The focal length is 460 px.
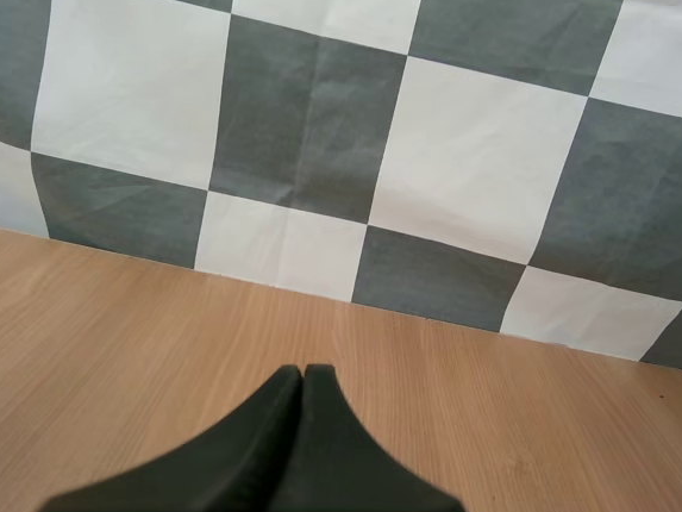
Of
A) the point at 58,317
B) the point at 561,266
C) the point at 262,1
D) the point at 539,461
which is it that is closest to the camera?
the point at 539,461

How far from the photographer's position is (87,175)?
1.436 feet

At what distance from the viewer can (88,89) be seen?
41.9 centimetres

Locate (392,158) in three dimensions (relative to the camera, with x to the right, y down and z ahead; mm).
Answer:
(47, -89, 421)

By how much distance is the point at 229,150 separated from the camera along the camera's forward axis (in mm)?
433

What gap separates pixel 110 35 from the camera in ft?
1.337

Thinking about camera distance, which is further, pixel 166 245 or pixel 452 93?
pixel 166 245

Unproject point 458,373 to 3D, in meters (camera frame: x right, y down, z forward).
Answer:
(0.102, 0.102, 0.397)

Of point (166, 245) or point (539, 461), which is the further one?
point (166, 245)

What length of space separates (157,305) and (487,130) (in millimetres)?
321

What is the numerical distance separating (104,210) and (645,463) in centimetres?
51.4

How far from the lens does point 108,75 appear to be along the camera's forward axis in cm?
41.6

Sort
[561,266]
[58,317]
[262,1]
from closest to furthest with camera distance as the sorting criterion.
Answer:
[58,317] < [262,1] < [561,266]

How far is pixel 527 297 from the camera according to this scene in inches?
17.61

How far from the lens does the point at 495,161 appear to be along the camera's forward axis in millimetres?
406

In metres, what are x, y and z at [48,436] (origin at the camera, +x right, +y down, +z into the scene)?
(-0.167, 0.103, 0.266)

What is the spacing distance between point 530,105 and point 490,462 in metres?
0.288

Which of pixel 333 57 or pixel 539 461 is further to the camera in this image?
pixel 333 57

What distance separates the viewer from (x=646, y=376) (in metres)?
0.449

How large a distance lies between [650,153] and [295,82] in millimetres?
312

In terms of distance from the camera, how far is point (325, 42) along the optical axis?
15.71 inches

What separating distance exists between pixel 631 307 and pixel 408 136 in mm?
275

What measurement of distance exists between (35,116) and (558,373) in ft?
1.763
